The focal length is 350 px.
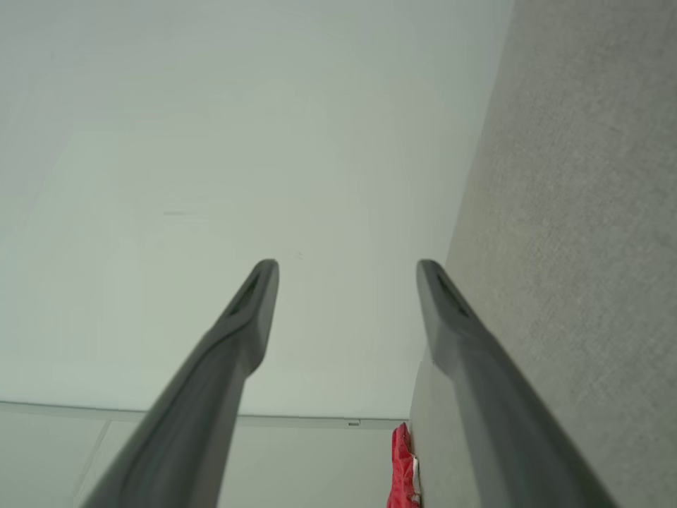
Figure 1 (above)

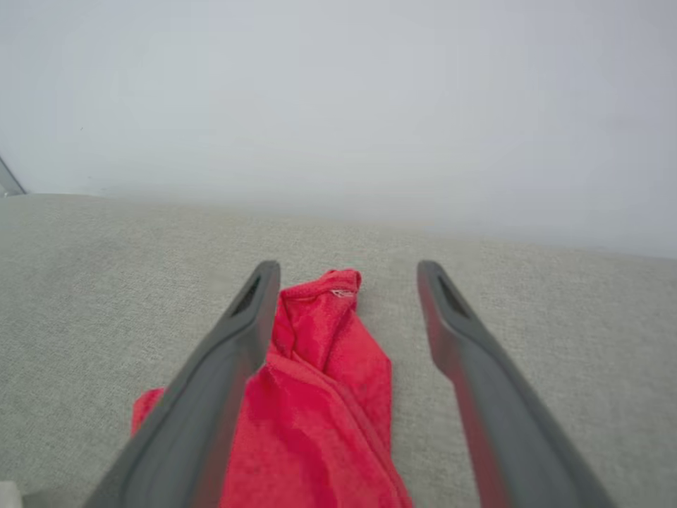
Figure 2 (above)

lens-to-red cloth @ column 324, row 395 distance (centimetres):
18.4
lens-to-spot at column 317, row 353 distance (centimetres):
21.1
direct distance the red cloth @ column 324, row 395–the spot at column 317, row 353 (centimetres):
3.1
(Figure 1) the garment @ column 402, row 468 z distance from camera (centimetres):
60.5
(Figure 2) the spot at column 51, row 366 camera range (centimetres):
24.5
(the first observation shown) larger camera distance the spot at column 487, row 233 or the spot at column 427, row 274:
spot at column 487, row 233
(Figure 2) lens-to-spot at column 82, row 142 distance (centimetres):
66.2
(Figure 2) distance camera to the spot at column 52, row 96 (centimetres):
61.3
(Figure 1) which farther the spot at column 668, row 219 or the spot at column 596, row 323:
spot at column 596, row 323
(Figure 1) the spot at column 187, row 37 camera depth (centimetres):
51.3
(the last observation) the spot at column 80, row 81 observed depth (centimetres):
57.4
